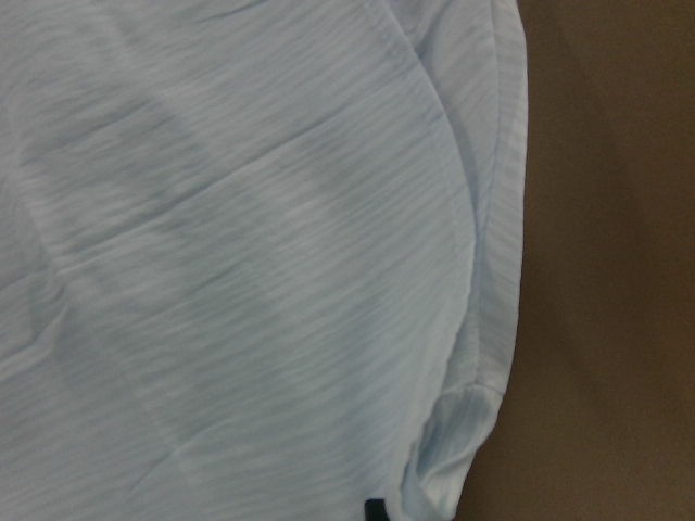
For this image, determine the depth of the surface at 445,433.
A) 488mm B) 178mm C) 295mm
B
how far is it the surface at 106,411 to the surface at 156,231
A) 39mm B) 73mm C) 21mm D) 11mm
B
Report the depth value at the surface at 489,43.
A) 190mm B) 312mm
A
Can you estimate how far the surface at 148,359 is from the surface at 445,433?
A) 221mm B) 116mm
B
Depth reading at the surface at 382,415?
A) 317mm B) 539mm C) 187mm
C
I'd like the distance from the camera to the surface at 106,411.
A) 196mm B) 357mm C) 107mm
A
What's the camera's distance to the surface at 71,33?
A) 105mm B) 202mm
B
Please report the distance between the lens and the surface at 148,359.
A) 196mm B) 304mm
A
